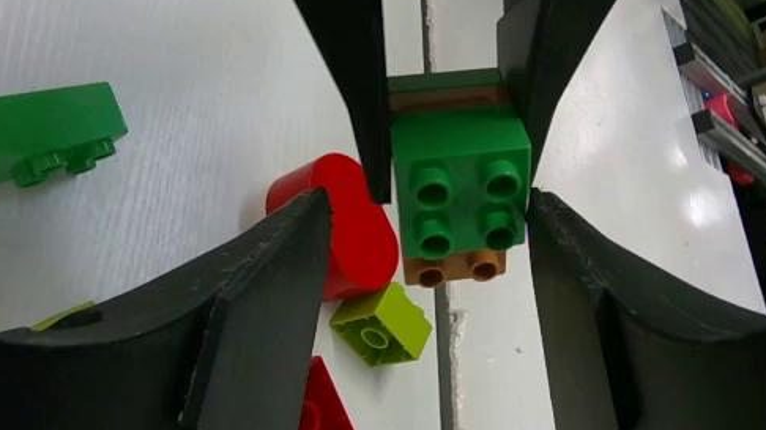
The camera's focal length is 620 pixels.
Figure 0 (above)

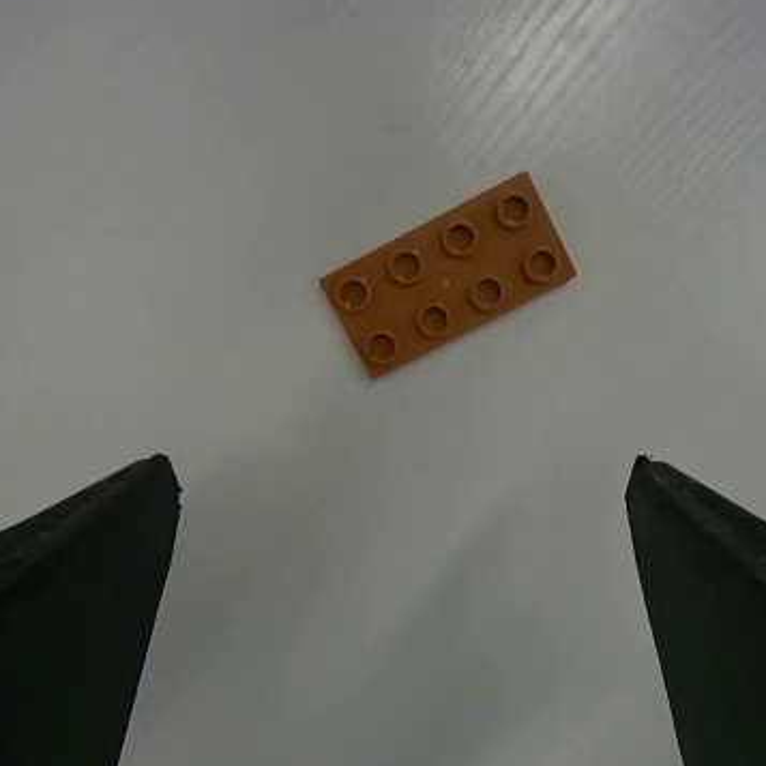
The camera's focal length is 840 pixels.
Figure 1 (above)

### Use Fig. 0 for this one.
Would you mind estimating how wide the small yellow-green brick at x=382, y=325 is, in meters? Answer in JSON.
{"result_m": 0.037}

